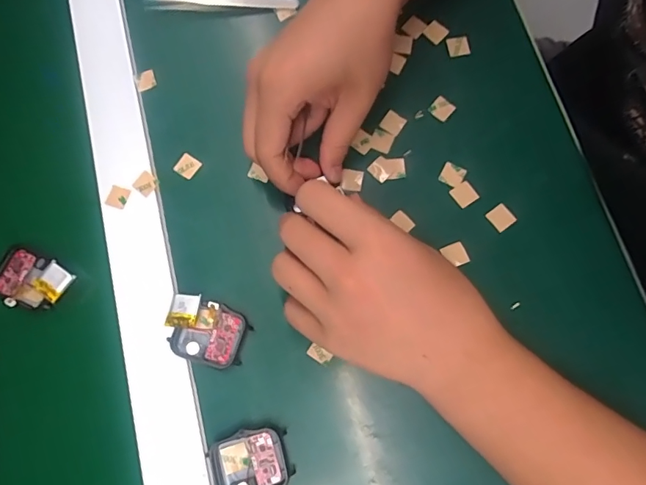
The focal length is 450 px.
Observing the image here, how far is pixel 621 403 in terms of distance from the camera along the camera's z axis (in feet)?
0.847

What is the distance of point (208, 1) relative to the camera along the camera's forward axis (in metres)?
0.349

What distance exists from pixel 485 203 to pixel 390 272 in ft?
0.404

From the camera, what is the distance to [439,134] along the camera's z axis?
32.8 cm

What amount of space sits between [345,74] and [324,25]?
2.9 centimetres

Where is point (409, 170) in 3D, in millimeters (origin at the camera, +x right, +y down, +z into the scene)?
(61, -51, 322)

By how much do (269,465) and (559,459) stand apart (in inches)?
6.22

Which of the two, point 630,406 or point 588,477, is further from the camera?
point 630,406

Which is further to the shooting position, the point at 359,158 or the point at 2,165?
the point at 2,165

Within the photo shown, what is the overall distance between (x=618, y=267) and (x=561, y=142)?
0.305 feet

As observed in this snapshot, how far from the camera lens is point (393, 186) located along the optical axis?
1.045 ft

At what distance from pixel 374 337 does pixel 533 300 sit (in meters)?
0.126

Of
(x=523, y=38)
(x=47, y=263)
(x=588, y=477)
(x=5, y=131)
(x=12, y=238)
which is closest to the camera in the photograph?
(x=588, y=477)

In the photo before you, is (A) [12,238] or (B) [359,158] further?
(A) [12,238]

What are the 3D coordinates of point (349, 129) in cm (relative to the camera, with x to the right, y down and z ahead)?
(1.6, -7.1, 28.6)

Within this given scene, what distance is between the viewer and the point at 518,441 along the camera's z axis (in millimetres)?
232

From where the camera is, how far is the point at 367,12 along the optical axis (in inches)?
10.20

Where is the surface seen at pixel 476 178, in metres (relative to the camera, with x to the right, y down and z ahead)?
(0.108, -0.045, 0.320)

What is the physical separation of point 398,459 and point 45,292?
0.249 m

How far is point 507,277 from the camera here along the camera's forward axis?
303mm

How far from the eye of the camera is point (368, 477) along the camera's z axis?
0.275 meters

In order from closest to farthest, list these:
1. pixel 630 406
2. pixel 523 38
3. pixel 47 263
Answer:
1. pixel 630 406
2. pixel 47 263
3. pixel 523 38

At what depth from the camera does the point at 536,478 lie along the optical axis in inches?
9.14
